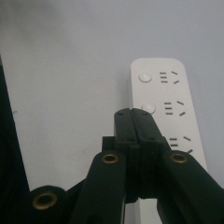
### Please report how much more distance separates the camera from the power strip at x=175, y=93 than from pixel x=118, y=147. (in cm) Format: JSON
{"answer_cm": 15.3}

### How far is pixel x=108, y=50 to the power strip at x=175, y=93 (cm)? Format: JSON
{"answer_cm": 12.7}

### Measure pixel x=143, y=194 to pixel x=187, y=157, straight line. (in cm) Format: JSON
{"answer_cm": 2.3}

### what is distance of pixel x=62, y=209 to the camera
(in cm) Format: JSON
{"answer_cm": 5.2}

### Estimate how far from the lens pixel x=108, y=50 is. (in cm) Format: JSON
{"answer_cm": 30.5}

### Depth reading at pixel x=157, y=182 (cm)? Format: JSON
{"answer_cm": 7.7}

